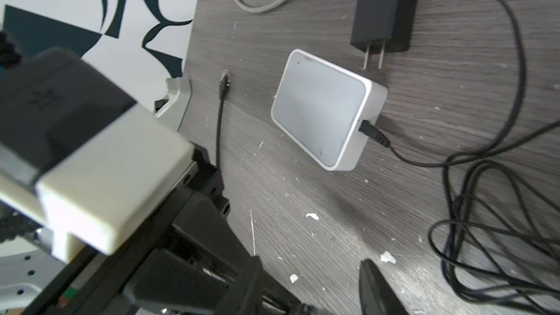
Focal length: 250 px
**From the wrist camera's point of view, how high or low is the black adapter at pixel (386,4) relative to the gripper's aim? Roughly is fine. Spell it out.**
three inches up

**Does the hand have to go higher or lower in its camera image to point at the small white box at pixel (327,98)?**
up

**What's the camera depth reading for the small white box at pixel (327,98)? Roughly is fine. Spell it out.**
eight inches

**how far forward along the tool axis is the black adapter at pixel (386,4) relative to the finger tips
Roughly is fine. Spell it out.**
five inches

